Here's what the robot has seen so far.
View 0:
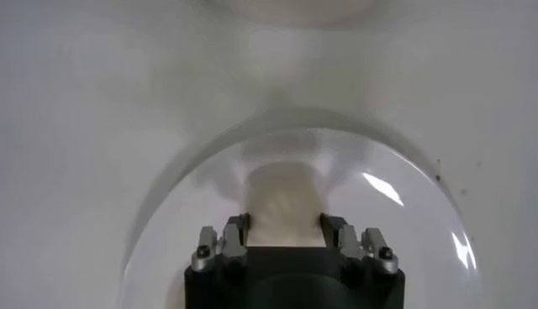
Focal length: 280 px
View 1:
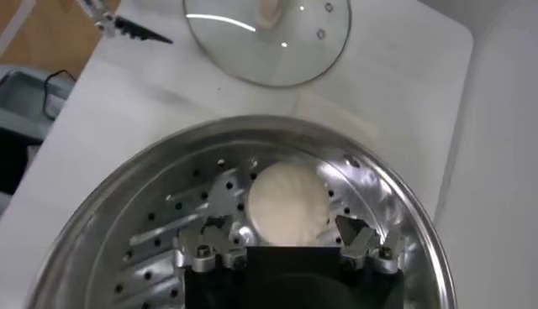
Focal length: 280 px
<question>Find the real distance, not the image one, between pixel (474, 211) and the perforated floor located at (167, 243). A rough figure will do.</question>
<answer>They're about 451mm apart.</answer>
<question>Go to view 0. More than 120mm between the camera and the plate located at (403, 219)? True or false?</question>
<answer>true</answer>
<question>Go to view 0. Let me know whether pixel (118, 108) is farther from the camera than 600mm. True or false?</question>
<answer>false</answer>
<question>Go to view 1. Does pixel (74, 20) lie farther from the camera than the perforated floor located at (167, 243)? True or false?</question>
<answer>true</answer>
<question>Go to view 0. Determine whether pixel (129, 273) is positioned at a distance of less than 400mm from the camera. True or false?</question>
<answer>true</answer>
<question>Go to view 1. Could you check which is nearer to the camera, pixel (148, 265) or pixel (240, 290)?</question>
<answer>Pixel (240, 290) is nearer.</answer>
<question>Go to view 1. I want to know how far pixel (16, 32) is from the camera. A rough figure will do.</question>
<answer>Depth: 1099mm.</answer>
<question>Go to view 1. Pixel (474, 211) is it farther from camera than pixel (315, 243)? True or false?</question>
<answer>true</answer>
